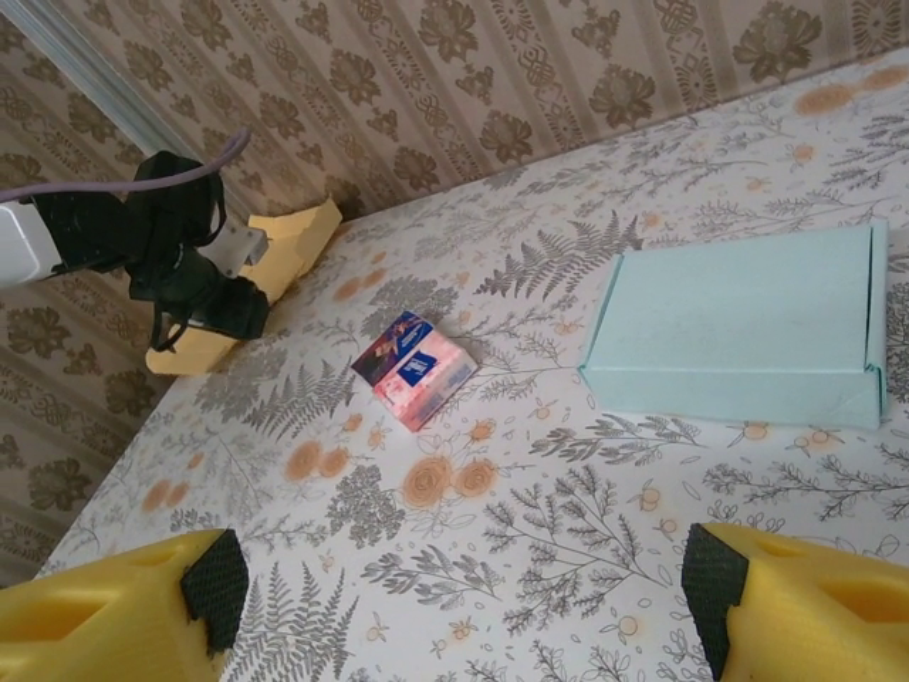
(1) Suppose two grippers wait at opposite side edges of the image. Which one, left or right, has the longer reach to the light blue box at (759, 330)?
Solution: left
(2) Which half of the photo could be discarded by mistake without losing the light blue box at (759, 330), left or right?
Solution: left
